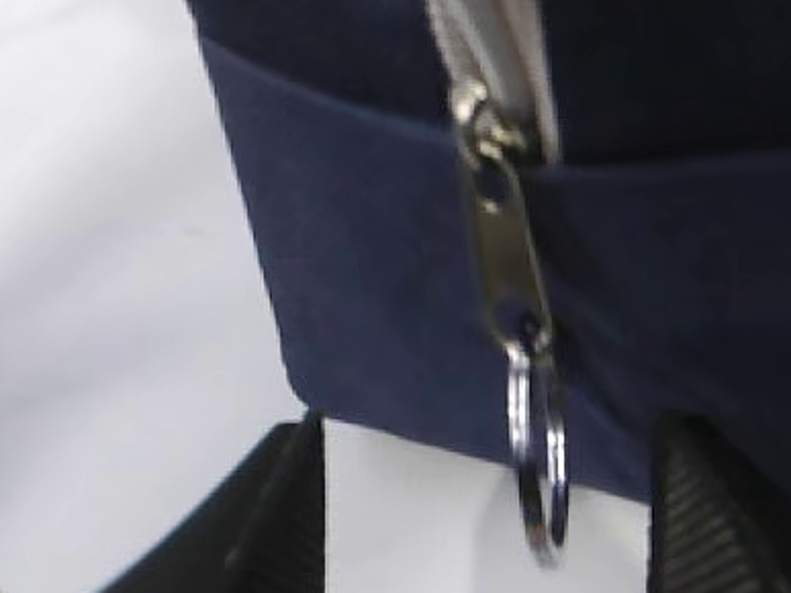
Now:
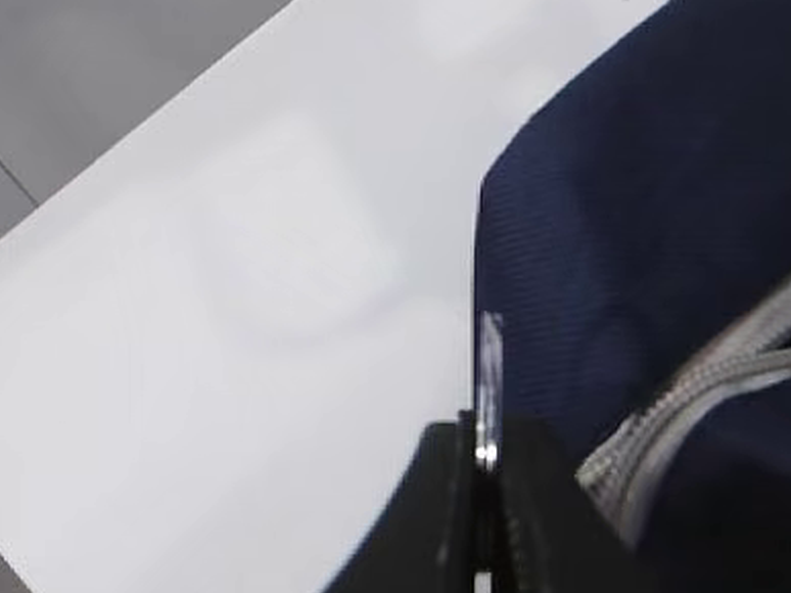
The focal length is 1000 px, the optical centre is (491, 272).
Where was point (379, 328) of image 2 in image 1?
[86, 18]
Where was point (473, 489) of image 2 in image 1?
on the gripper
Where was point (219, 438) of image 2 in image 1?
out of view
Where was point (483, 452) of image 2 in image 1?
on the gripper
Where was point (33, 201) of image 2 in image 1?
out of view
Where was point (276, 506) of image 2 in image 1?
out of view
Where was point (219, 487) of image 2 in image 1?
out of view
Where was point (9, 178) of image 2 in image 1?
out of view
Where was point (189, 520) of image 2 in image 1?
out of view
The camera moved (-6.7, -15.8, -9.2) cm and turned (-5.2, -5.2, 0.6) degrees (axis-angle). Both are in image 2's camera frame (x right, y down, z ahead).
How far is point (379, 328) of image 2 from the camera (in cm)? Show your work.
Same point in image 1: (86, 18)
Lens distortion: small
Without the rotation = (86, 18) rotated by (5.2, 5.2, -0.6) degrees = (176, -67)
Disparity in y = -67 - 328 = -395 px
Pixels from centre = -67 - 272 = -339 px
Depth = (focal length * move down - pixels from centre * move ahead) / disparity = (1000 * (-15.8) - (-339) * (-9.2)) / (-395) = (-15800 - 3118.8) / (-395) = -18918.8 / (-395) = 47.9 cm
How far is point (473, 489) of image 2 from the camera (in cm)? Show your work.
Same point in image 1: it moves with the camera, so can't triangulate
Depth: about 9.9 cm
